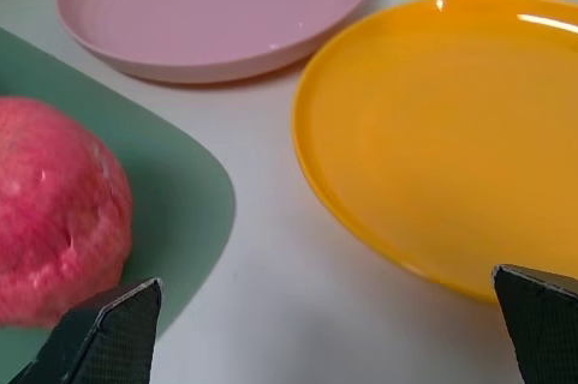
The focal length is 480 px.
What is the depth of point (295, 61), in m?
0.27
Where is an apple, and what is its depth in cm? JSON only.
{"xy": [4, 210], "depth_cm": 13.3}
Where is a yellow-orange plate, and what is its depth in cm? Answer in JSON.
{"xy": [478, 133], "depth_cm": 23.5}
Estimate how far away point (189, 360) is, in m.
0.18
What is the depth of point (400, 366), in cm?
17.3
